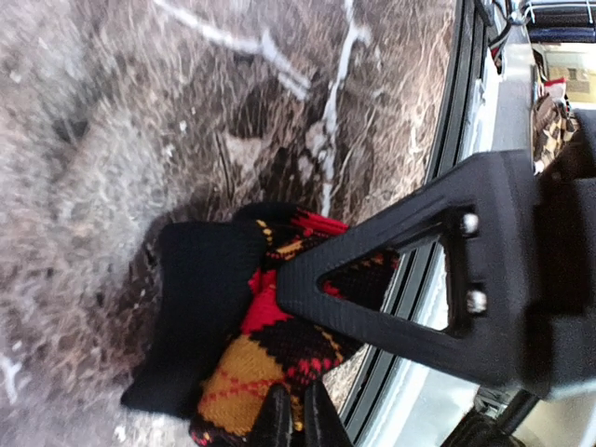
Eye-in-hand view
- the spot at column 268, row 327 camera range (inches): 3.7
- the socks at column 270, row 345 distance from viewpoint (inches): 3.6
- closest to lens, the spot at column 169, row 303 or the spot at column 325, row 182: spot at column 169, row 303
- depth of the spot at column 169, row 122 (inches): 3.5
